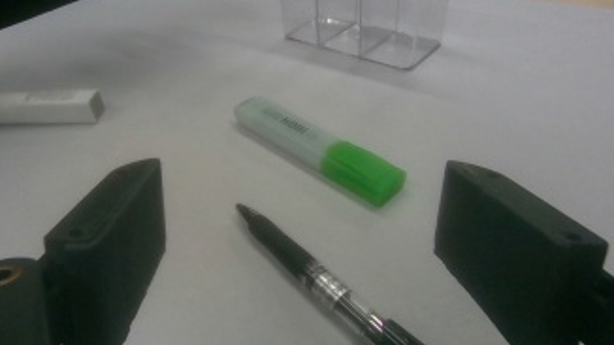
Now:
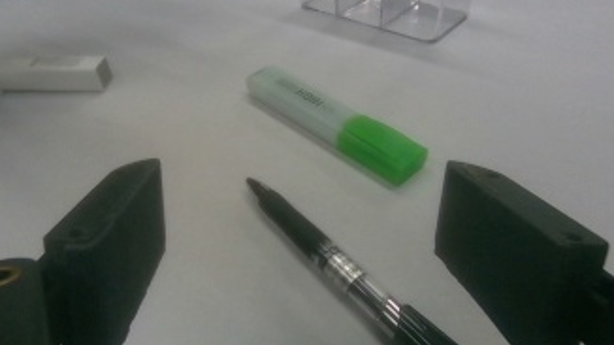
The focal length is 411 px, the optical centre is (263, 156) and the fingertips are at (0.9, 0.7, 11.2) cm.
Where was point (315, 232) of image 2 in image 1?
[302, 253]
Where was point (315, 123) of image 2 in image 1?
[300, 150]
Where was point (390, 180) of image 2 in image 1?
[372, 201]
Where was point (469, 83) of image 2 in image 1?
[444, 108]
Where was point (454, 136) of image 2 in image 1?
[432, 158]
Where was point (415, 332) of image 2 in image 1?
out of view
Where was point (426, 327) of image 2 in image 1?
[408, 340]
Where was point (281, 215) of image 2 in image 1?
[270, 238]
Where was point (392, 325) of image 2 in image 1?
[376, 339]
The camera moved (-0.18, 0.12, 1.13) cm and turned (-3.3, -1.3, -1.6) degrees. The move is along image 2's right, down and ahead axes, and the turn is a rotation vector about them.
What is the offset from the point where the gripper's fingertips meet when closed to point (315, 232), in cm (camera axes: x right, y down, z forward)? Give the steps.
In image 1: (302, 253)
Lens distortion: small
With the camera's turn undone = (302, 253) rotated by (3.3, 1.3, 1.6) degrees = (309, 230)
Disparity in x = 309 − 315 = -6 px, too small to triangulate
Estimated depth ≈ 17.3 cm
Right of the camera = (x − centre x) × depth / focal length = (315 − 263) × 17.3 / 411 = 2.2 cm
Down from the camera = (y − centre y) × depth / focal length = (232 − 156) × 17.3 / 411 = 3.2 cm
From the fingertips = (right, down, depth) − fingertips = (2.2, 3.2, 17.3) − (0.9, 0.7, 11.2) = (1.3, 2.5, 6.1) cm
Would closing now pinch that exact spot? no
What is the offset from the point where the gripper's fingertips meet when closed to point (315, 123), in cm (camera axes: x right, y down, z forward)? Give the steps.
In image 1: (300, 150)
Lens distortion: small
With the camera's turn undone = (300, 150) rotated by (3.3, 1.3, 1.6) degrees = (310, 127)
Disparity in x = 310 − 315 = -5 px, too small to triangulate
Estimated depth ≈ 22.7 cm
Right of the camera = (x − centre x) × depth / focal length = (315 − 263) × 22.7 / 411 = 2.9 cm
Down from the camera = (y − centre y) × depth / focal length = (123 − 156) × 22.7 / 411 = -1.8 cm
From the fingertips = (right, down, depth) − fingertips = (2.9, -1.8, 22.7) − (0.9, 0.7, 11.2) = (2.0, -2.5, 11.5) cm
Would closing now pinch that exact spot? no
